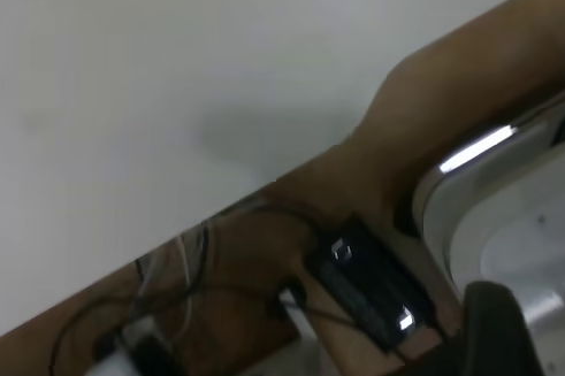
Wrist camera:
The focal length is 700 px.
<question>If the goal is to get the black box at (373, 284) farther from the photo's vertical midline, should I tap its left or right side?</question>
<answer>left</answer>
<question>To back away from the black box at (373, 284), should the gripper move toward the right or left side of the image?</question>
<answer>left</answer>
